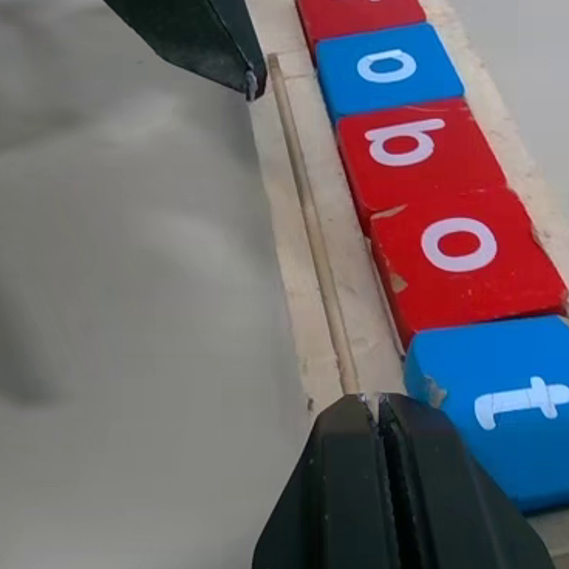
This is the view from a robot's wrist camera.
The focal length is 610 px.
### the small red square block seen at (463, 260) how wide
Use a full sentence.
The small red square block seen at (463, 260) is roughly 1.2 in across.

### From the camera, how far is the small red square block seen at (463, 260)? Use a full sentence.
Along the camera's viewing axis, the small red square block seen at (463, 260) is 4.5 in out.

